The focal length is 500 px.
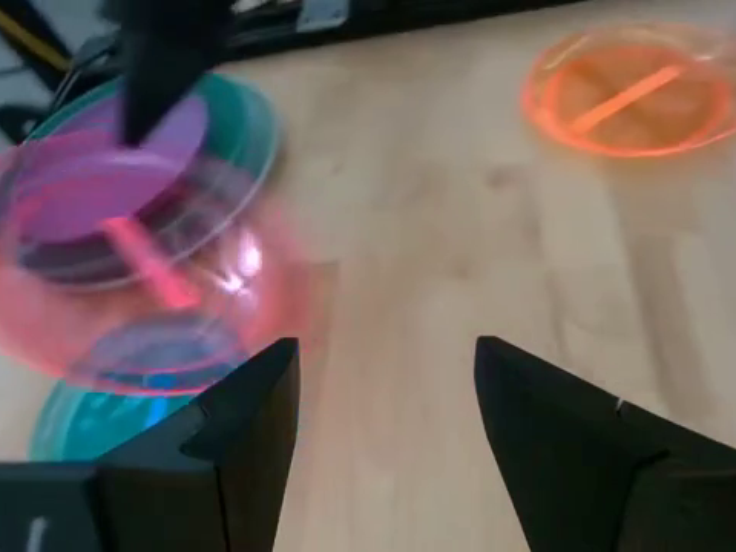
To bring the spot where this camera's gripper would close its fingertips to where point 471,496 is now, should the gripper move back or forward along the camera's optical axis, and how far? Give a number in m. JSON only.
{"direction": "forward", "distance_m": 0.148}

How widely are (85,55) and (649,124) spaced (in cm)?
62.2

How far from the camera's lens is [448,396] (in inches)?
11.40

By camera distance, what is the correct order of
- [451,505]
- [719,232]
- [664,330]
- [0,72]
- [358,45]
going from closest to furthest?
[451,505], [664,330], [719,232], [358,45], [0,72]

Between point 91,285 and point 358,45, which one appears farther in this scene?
point 358,45

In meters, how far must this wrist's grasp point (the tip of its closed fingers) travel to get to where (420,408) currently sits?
0.189

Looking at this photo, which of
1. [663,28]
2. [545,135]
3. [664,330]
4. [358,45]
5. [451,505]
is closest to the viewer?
[451,505]

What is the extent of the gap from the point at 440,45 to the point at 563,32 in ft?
0.360

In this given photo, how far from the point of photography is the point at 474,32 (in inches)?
19.10

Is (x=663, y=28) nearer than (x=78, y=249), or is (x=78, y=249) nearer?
(x=78, y=249)

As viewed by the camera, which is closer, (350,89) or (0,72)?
(350,89)

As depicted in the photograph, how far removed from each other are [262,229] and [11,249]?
0.674 feet

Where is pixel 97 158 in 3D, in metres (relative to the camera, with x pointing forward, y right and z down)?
(0.432, -0.243, -0.105)

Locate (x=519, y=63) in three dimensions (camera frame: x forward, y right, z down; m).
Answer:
(0.445, 0.132, -0.187)

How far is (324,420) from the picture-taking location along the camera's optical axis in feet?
0.967

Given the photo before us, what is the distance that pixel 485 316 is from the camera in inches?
12.35

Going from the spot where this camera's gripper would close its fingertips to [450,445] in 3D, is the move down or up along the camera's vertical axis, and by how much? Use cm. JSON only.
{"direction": "down", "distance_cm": 7.3}

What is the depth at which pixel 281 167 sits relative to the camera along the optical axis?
0.430 meters

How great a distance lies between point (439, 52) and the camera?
0.478 metres

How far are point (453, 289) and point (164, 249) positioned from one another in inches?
8.56

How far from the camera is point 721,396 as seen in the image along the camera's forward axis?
26.2 centimetres

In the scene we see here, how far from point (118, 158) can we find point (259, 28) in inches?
9.21

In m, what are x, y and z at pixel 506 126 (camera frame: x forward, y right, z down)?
(0.404, 0.110, -0.119)

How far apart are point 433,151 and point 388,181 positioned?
0.046 metres

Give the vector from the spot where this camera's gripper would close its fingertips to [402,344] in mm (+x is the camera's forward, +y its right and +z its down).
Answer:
(204, 17, 23)

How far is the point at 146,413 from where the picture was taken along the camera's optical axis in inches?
12.63

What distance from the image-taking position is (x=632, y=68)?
0.408 m
